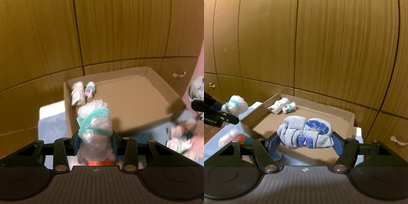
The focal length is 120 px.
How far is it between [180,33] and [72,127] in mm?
533

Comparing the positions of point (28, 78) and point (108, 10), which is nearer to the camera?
point (108, 10)

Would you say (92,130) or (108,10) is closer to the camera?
(92,130)

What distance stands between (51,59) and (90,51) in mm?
116

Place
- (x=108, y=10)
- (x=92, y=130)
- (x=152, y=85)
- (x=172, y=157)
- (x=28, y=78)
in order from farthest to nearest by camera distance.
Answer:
(x=152, y=85)
(x=28, y=78)
(x=108, y=10)
(x=92, y=130)
(x=172, y=157)

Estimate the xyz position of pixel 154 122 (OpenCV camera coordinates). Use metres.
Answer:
(0.118, 0.045, 0.243)

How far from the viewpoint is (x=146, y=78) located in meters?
0.392

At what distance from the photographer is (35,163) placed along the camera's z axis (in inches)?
2.21

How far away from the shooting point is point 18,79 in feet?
0.955

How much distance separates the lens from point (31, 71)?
0.295m

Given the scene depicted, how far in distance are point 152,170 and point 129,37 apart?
1.216 ft

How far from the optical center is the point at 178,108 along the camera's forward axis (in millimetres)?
273

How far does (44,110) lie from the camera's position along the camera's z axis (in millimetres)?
312

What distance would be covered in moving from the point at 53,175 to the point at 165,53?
0.512 m

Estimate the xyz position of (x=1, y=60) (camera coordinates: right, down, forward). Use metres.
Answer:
(-0.280, -0.123, 0.223)

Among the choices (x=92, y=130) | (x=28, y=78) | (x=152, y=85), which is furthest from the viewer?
(x=152, y=85)

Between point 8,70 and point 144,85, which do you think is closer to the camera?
point 8,70

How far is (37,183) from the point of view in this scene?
0.135 feet

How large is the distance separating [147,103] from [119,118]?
9.8cm

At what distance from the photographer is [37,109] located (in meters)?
0.398

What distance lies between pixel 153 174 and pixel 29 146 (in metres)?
0.088

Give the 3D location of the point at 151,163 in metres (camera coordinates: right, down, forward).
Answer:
(0.031, 0.038, 0.061)

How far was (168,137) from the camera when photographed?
241 mm
